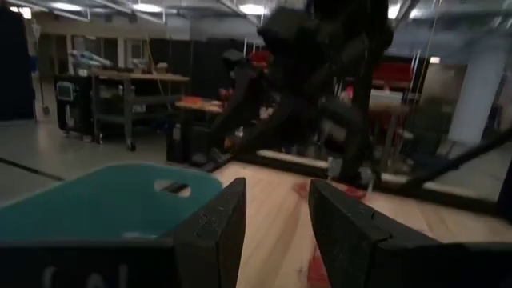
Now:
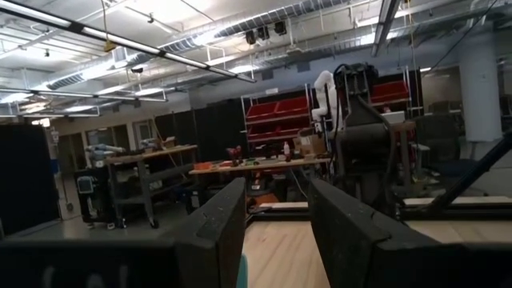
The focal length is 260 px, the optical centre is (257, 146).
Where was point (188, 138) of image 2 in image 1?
[181, 69]
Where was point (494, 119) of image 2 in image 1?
[479, 125]
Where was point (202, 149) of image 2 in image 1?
[194, 83]
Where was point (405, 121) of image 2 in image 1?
[400, 105]
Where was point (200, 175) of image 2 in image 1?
[186, 110]
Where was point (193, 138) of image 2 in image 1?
[186, 70]
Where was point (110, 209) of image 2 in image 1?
[89, 122]
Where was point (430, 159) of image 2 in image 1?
[409, 147]
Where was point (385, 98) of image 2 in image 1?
[387, 78]
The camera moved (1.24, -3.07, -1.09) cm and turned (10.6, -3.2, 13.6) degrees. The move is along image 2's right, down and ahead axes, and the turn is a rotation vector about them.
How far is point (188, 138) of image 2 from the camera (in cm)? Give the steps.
Same point in image 1: (181, 69)
Lens distortion: small
With the camera's turn undone = (181, 69) rotated by (-10.6, 3.2, -13.6) degrees = (189, 137)
Parallax in x = 189 - 188 = 1 px, too small to triangulate
Depth ≈ 483.4 cm
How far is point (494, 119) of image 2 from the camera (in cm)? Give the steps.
Same point in image 1: (479, 125)
Lens distortion: small
With the camera's turn undone = (479, 125) rotated by (-10.6, 3.2, -13.6) degrees = (495, 118)
Parallax in x = 495 - 494 = 1 px, too small to triangulate
Depth ≈ 399.0 cm
